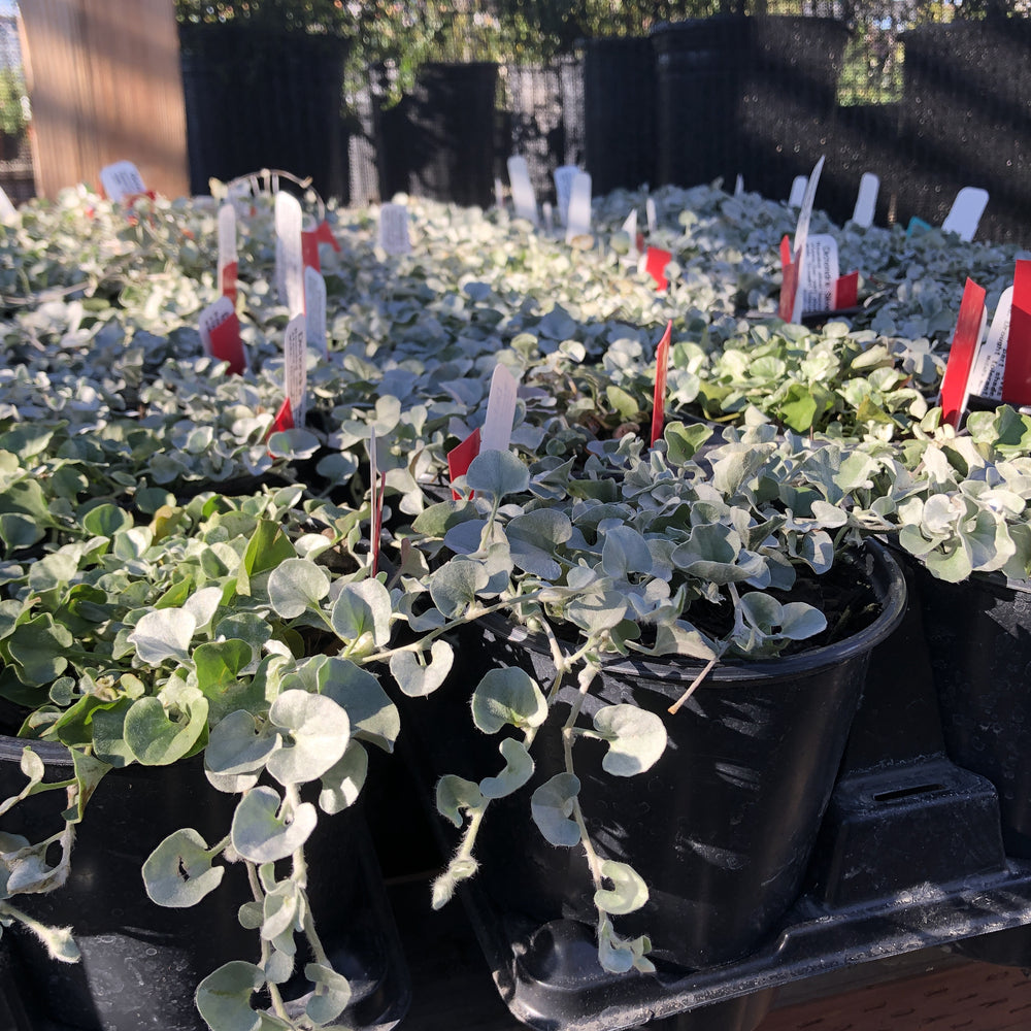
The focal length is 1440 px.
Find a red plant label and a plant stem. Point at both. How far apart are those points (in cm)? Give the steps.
Red plant label: pixel (462, 459), depth ~ 67.4 cm
Plant stem: pixel (568, 763), depth ~ 56.6 cm
Gap across the image ~ 13.2 cm
Depth gap = 67.4 - 56.6 = 10.8 cm
Straight-line distance = sqrt(gap across the image**2 + depth gap**2) = sqrt(13.2**2 + 10.8**2) = 17.1 cm
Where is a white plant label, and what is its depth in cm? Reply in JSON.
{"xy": [803, 235], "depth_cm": 104.6}
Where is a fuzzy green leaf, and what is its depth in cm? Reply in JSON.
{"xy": [306, 736], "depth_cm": 53.5}
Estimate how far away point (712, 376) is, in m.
0.919
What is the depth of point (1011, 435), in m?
0.755
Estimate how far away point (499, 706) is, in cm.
56.4
